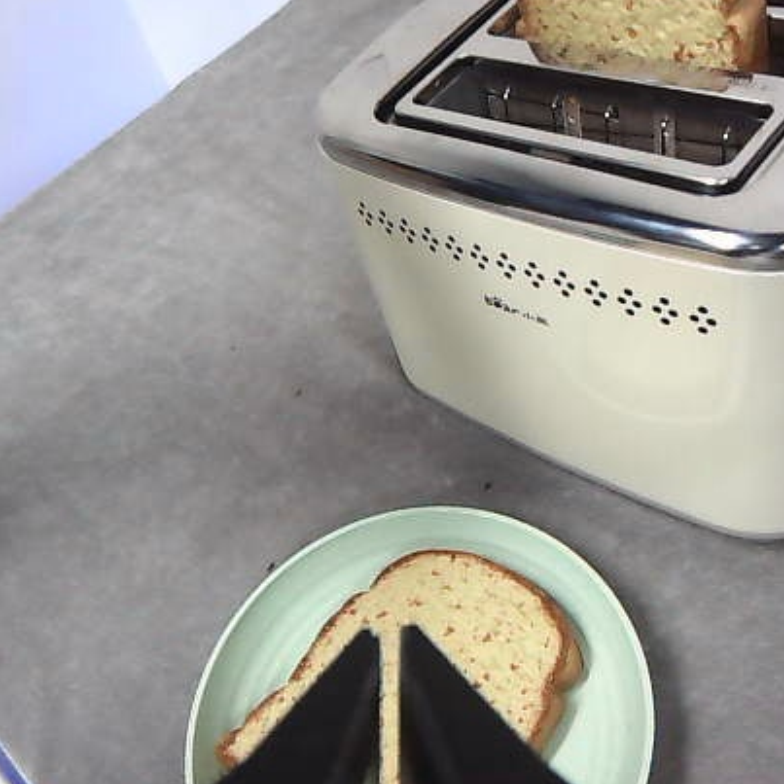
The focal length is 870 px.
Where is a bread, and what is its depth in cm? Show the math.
Position in the image: (578, 22)
Opposite edges: (518, 25), (765, 25)
Size in the image = 765 - 518 = 247 px
Physical size: about 10.6 cm
Depth = focal length * physical size / size in the image = 870 * 10.6 / 247 = 37.3 cm
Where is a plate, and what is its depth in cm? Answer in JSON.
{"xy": [605, 736], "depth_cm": 35.9}
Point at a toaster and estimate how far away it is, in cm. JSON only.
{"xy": [670, 279], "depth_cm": 29.2}
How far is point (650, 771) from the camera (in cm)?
35.0
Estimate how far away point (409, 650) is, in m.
0.112
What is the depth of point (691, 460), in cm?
36.2
